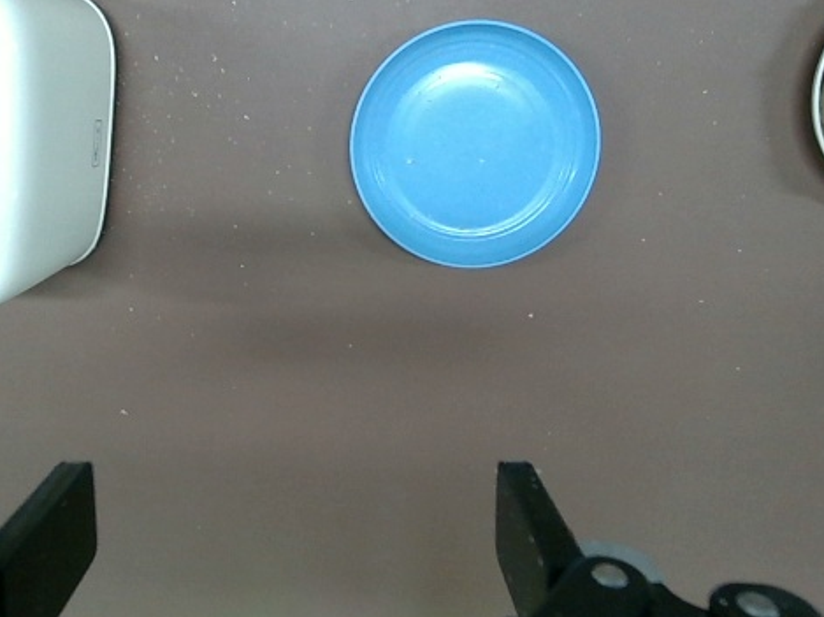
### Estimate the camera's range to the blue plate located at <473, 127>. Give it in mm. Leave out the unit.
556

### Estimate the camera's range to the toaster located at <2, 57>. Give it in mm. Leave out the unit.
408

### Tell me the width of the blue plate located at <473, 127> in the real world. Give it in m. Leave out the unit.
0.20

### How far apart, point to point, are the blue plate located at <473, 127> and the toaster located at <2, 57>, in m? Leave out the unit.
0.35

